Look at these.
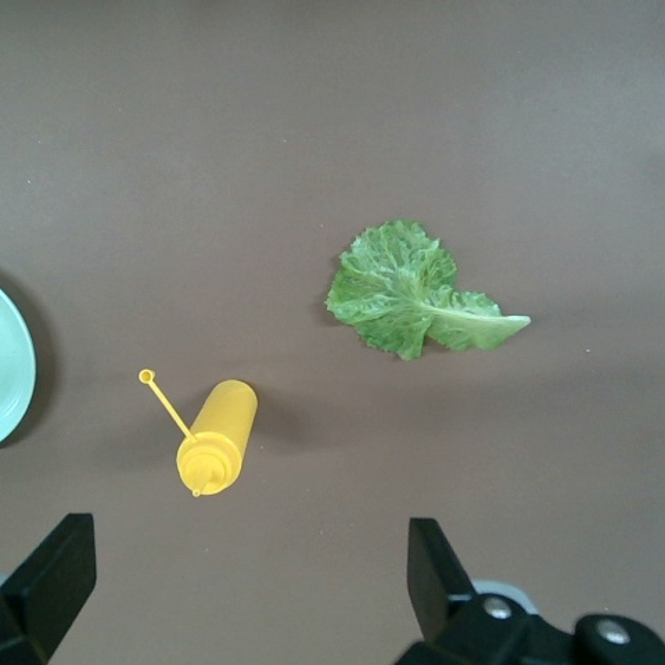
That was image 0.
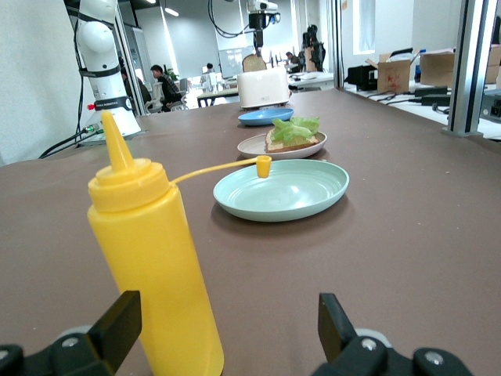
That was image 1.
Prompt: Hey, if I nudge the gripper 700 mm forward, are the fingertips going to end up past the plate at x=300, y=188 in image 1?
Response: Yes

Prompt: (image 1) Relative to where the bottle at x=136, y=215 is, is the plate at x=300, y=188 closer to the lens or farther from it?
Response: Farther

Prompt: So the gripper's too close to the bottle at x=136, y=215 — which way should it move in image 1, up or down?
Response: Down

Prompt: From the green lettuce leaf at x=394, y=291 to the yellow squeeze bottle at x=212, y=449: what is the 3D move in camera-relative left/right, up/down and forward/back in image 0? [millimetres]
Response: 148 mm left, 120 mm down, 104 mm back

